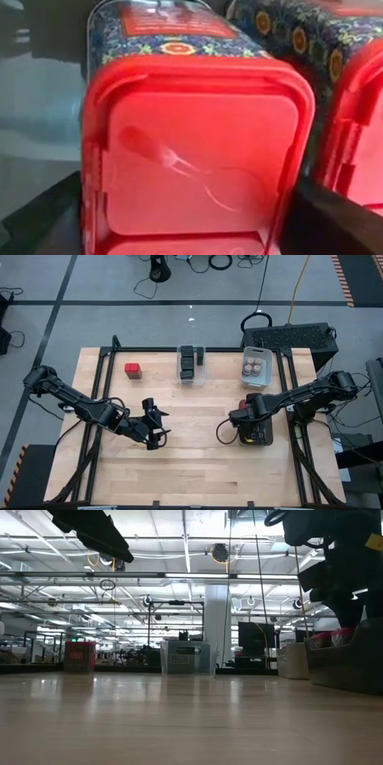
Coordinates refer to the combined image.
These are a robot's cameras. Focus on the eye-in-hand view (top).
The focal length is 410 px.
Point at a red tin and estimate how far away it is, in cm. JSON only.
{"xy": [193, 184], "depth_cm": 8.5}
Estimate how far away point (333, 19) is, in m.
0.105
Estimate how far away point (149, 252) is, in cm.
9.1
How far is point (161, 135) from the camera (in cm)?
8.0
